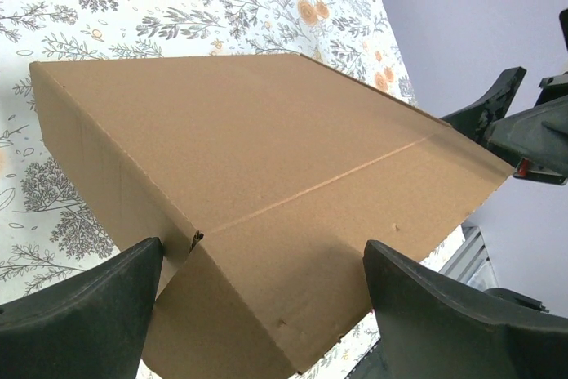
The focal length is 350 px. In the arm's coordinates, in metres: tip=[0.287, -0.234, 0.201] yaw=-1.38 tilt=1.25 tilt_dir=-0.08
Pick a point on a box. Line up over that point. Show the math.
Box: pixel (246, 157)
Spot straight below the gripper: (265, 243)
Error right in the image ≈ 0.003 m
Error up in the image ≈ 0.047 m
Image right, in the arm's axes = (cos(yaw), sin(yaw)) = (cos(-1.38), sin(-1.38)) = (0.190, -0.982)
Image up, in the arm's axes = (-sin(yaw), cos(yaw)) = (0.982, 0.190)
Move = error right · image right + error up · image up = 0.003 · (0.190, -0.982) + 0.047 · (0.982, 0.190) = (0.047, 0.006) m
New position = tip + move = (0.287, -0.234) + (0.047, 0.006) = (0.334, -0.228) m
Distance to move = √(0.047² + 0.006²) = 0.047 m
Lined up already (within 0.02 m)? 0.047 ≥ 0.02, so no
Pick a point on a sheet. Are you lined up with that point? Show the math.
Sheet: pixel (15, 236)
Spot straight below the gripper: (265, 243)
Error right in the image ≈ -0.080 m
Error up in the image ≈ 0.020 m
Image right, in the arm's axes = (cos(yaw), sin(yaw)) = (cos(-1.38), sin(-1.38)) = (0.190, -0.982)
Image up, in the arm's axes = (-sin(yaw), cos(yaw)) = (0.982, 0.190)
Move = error right · image right + error up · image up = -0.080 · (0.190, -0.982) + 0.020 · (0.982, 0.190) = (0.004, 0.082) m
New position = tip + move = (0.287, -0.234) + (0.004, 0.082) = (0.291, -0.152) m
Distance to move = √(0.004² + 0.082²) = 0.082 m
Lined up (within 0.02 m)? 0.082 ≥ 0.02, so no
